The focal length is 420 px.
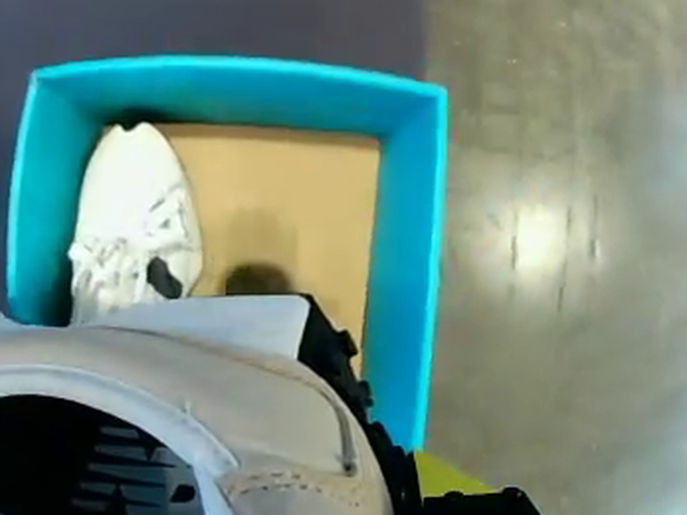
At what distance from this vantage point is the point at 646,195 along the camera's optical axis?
151.9 cm

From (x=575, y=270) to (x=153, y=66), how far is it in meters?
1.578

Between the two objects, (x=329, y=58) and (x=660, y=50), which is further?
(x=660, y=50)

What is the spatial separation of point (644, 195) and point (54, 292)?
203.7 cm

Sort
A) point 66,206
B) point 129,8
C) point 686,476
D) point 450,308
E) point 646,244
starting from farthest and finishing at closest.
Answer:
point 686,476 → point 646,244 → point 450,308 → point 129,8 → point 66,206

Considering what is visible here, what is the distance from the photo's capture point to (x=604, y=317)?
1.488 m

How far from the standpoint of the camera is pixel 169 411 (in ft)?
0.226

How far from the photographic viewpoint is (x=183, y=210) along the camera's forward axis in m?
0.315

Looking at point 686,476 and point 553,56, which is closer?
point 553,56

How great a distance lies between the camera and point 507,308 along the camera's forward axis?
1363 mm

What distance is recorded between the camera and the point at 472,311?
4.366ft

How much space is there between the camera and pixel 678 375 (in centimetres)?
167.6

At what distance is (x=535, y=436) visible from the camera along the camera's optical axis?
4.706 ft

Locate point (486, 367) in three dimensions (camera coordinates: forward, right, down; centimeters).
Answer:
(135.6, 49.5, 37.9)

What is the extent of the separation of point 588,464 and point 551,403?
0.512m

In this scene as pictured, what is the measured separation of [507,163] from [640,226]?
0.795 m

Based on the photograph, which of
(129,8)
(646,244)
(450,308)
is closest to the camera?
(129,8)

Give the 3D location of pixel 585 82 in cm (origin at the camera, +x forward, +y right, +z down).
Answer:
(140.6, 96.8, -75.5)

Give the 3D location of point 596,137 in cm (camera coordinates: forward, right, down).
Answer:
(143.0, 101.5, -51.8)

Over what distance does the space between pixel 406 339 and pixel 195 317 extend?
0.221 meters

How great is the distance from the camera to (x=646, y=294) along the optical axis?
1552 mm

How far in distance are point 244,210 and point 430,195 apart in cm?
18.0

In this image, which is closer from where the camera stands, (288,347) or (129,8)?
(288,347)
